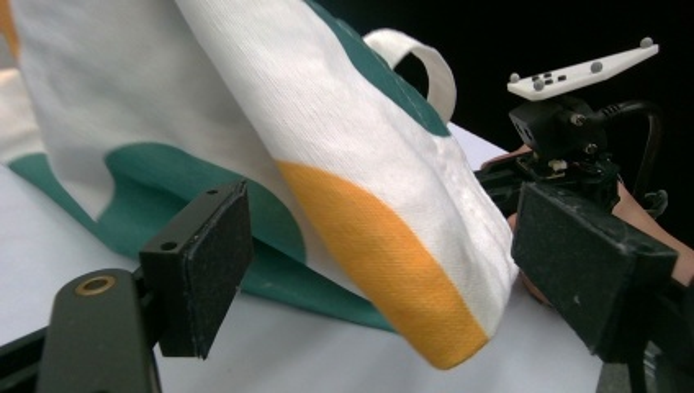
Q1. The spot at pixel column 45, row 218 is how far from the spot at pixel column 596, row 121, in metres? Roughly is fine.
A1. 0.36

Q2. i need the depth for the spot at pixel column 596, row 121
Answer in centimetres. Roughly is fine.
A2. 21

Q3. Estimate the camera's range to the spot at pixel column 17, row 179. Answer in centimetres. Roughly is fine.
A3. 25

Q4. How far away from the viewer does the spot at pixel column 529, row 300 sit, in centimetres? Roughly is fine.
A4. 26

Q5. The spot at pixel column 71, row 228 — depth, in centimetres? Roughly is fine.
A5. 23

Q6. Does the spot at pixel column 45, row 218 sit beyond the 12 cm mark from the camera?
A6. Yes

